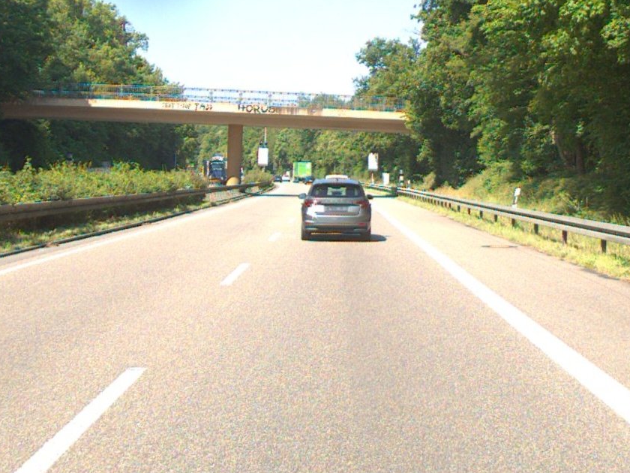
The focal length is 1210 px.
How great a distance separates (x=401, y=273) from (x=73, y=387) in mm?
11244

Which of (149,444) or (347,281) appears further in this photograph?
(347,281)

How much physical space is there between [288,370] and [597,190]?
27.4 metres

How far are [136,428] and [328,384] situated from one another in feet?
6.64

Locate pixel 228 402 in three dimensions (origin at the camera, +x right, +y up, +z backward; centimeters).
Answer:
(-59, -108, -845)

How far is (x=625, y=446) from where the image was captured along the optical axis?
281 inches

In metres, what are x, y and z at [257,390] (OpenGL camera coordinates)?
(-0.42, -1.07, -8.93)

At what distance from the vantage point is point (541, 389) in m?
9.00

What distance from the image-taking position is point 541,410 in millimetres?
8174

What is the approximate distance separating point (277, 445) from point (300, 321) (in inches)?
240

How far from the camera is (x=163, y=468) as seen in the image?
6.56 m

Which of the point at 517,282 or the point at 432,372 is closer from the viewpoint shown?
the point at 432,372

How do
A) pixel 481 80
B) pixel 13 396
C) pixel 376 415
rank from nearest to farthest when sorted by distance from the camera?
pixel 376 415
pixel 13 396
pixel 481 80

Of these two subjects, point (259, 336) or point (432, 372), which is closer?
point (432, 372)

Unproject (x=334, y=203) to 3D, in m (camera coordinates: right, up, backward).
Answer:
(0.45, 0.72, -27.97)

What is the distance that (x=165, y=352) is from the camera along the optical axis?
420 inches

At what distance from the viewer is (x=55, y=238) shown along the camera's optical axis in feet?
88.1

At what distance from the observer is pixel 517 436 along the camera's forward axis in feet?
24.2

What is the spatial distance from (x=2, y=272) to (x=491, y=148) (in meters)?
51.9

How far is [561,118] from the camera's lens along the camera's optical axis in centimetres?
4641

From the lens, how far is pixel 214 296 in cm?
1581

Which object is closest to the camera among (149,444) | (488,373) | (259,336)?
(149,444)

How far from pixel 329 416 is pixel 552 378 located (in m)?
2.35
